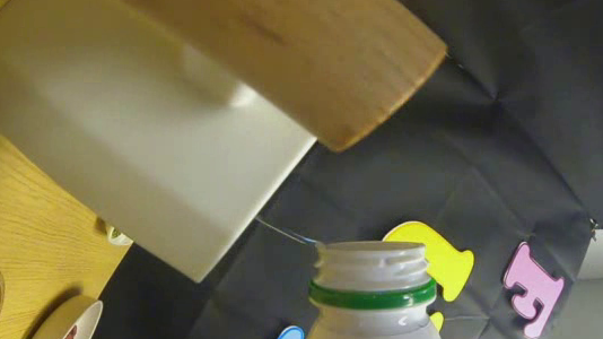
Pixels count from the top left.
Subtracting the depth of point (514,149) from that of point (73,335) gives -891 mm.
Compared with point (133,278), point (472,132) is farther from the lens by 498 mm.
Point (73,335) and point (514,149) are 1425 mm apart.
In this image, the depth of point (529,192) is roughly 1204 mm.
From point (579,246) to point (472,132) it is 826 mm.
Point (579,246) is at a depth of 1261 mm.
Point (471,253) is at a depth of 1011 mm.
